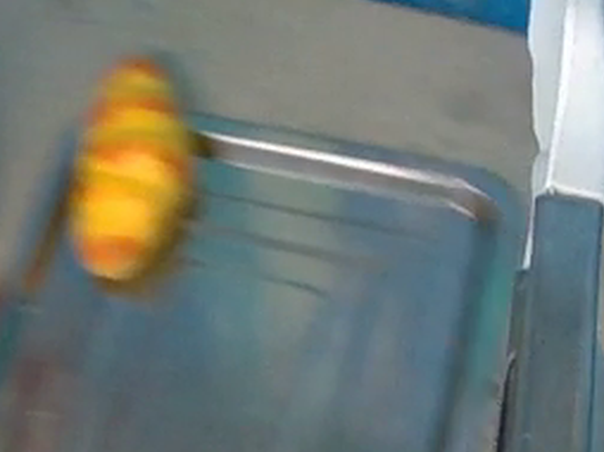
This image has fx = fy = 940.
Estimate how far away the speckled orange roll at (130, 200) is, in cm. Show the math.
True size: about 12.5 cm
Opposite edges: (117, 282), (153, 63)
Size in pixels = sqrt((153 - 117)^2 + (282 - 63)^2) = 222 px
Distance = focal length * true size / size in pixels = 940 * 12.5 / 222 = 52.9 cm
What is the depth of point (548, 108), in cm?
9.6
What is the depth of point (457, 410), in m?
0.453
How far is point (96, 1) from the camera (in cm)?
59.8
